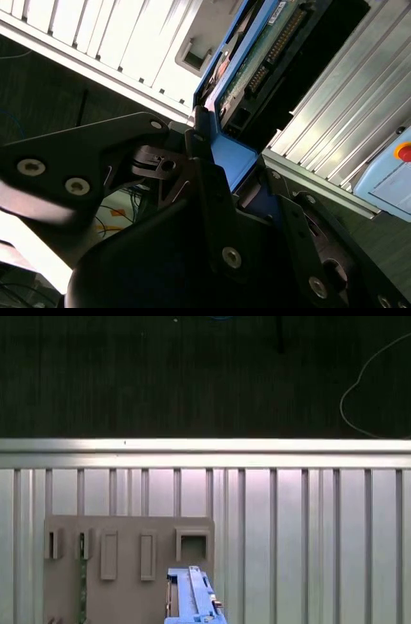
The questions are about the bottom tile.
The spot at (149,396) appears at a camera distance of 130.3 cm.
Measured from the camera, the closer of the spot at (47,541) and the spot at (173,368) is the spot at (47,541).
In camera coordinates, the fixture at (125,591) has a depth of 43.8 cm.
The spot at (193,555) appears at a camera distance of 45.0 cm.
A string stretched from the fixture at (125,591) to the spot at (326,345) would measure 121.9 cm.
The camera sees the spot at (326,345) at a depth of 137.9 cm.
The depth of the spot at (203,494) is 46.9 cm.
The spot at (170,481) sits 46.5 cm from the camera.
